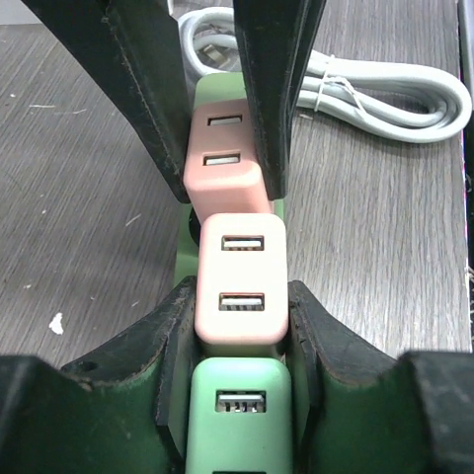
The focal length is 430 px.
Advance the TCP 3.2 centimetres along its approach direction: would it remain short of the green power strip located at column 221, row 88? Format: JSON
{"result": true}

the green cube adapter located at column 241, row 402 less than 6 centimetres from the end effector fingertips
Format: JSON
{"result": true}

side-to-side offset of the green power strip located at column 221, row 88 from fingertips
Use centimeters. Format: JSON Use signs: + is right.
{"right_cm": -0.9}

